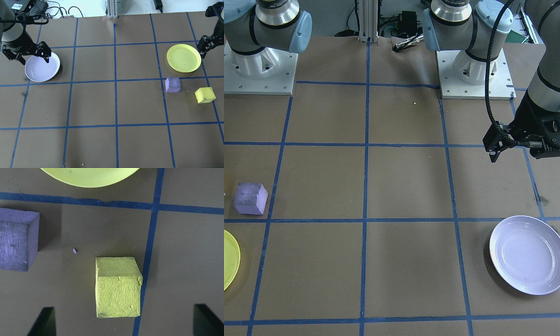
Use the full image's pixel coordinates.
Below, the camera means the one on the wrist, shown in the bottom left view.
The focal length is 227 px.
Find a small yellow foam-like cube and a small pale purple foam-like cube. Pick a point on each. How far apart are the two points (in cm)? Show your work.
Small yellow foam-like cube: at (118, 287), depth ≈ 29.1 cm
Small pale purple foam-like cube: at (7, 238), depth ≈ 26.3 cm
Difference in the image plane ≈ 14.5 cm
Depth difference = 29.1 − 26.3 = 2.8 cm
Straight-line distance = √(difference in the image plane² + depth difference²) = √(14.5² + 2.8²) = 14.8 cm
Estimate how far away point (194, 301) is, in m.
0.381
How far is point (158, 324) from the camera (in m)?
0.388
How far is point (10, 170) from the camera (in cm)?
29.8
